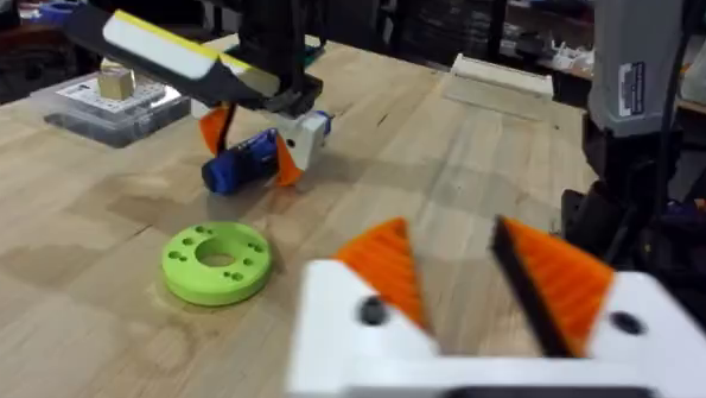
The spot at pixel (261, 308) is at a depth of 13.7 inches.
The spot at pixel (551, 93) is at a depth of 30.4 inches.
The spot at pixel (648, 352) is at a depth of 4.0 inches.
